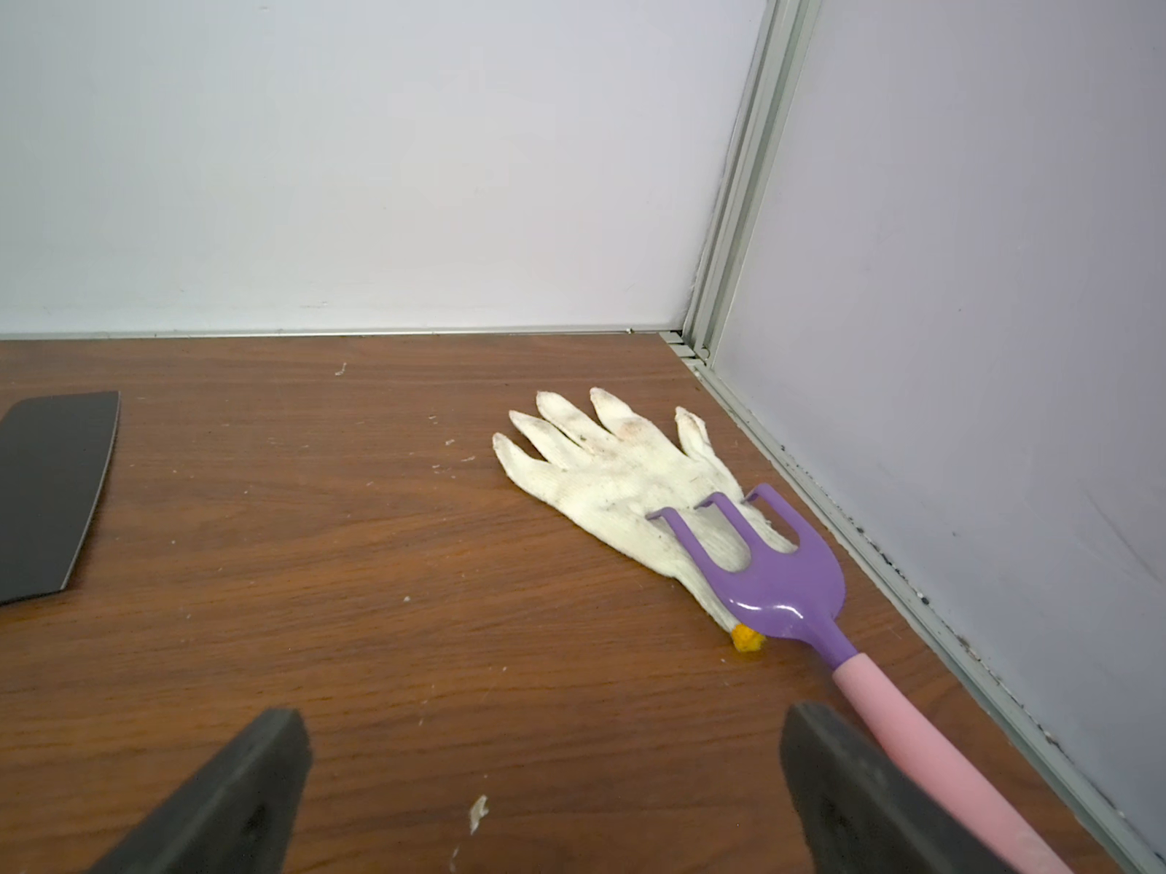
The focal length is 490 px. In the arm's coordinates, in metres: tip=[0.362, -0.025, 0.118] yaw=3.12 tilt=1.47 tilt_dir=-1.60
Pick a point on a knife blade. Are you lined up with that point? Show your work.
Knife blade: at (14, 500)
Where the gripper would land if it went straight down: below the picture
Error right in the picture ≈ -0.273 m
Error up in the picture ≈ 0.151 m
Picture right, in the arm's axes = (cos(yaw), sin(yaw)) = (cos(3.12), sin(3.12)) = (-1.000, 0.022)
Picture up, in the arm's axes = (-sin(yaw), cos(yaw)) = (-0.022, -1.000)
Move = error right * picture right + error up * picture up = -0.273 * (-1.000, 0.022) + 0.151 * (-0.022, -1.000) = (0.270, -0.157) m
Target = tip + move = (0.362, -0.025) + (0.270, -0.157) = (0.632, -0.182) m
Length of the move = sqrt(0.270^2 + (-0.157)^2) = 0.312 m
Lined up (within 0.02 m)? 0.312 >= 0.02, so no
